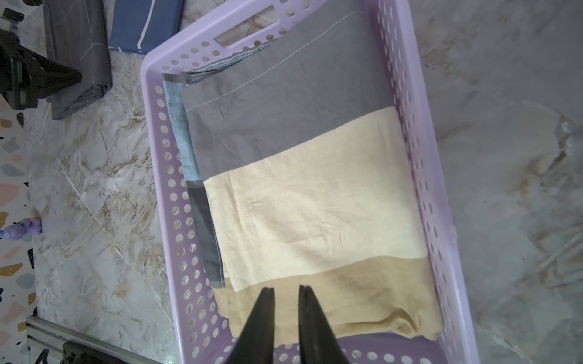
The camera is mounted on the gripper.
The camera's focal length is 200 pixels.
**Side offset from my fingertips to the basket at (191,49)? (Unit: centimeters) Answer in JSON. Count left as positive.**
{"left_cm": 10.2}

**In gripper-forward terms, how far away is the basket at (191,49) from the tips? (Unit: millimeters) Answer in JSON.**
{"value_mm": 183}

